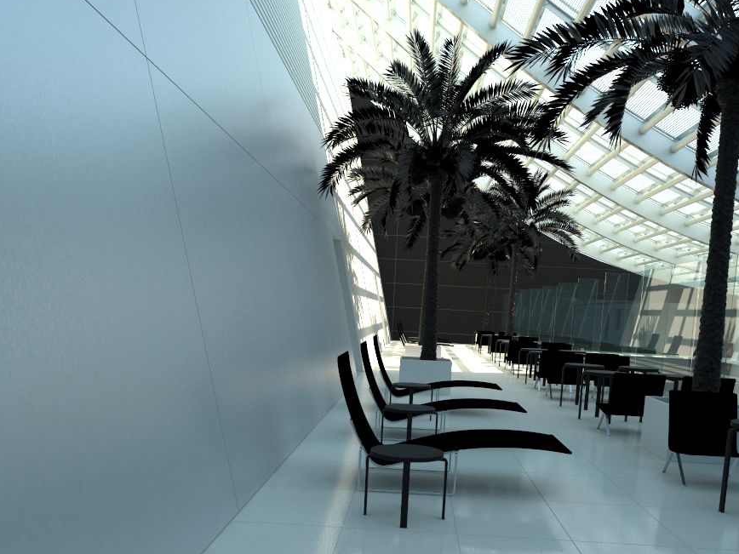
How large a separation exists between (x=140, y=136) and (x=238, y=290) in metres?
2.11

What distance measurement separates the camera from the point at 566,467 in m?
7.59

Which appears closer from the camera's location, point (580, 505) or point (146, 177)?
point (146, 177)

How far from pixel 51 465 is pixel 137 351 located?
1.24 metres

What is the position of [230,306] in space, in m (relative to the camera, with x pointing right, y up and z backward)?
(-1.19, -0.26, -6.43)

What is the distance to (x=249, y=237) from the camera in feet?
25.6

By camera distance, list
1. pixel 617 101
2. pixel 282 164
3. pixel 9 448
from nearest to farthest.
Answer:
pixel 9 448
pixel 617 101
pixel 282 164

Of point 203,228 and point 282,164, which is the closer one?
point 203,228

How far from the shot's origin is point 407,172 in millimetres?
13429

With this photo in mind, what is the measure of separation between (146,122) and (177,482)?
241 centimetres

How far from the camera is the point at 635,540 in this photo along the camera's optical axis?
16.6ft

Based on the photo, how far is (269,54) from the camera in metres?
12.0

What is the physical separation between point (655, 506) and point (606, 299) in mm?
11109

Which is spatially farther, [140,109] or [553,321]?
[553,321]

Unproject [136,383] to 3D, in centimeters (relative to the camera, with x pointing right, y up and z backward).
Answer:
(-126, -57, -403)

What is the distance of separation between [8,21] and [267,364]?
4.39 meters

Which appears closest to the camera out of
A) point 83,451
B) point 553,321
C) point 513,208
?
point 83,451

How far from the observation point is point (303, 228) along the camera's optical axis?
1218 centimetres

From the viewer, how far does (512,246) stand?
27.8m

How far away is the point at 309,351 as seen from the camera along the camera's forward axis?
10346 millimetres

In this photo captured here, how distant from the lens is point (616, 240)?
3230 centimetres

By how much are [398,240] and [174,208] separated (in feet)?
112

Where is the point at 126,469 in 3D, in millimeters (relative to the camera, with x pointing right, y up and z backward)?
(-1217, -953, -3636)
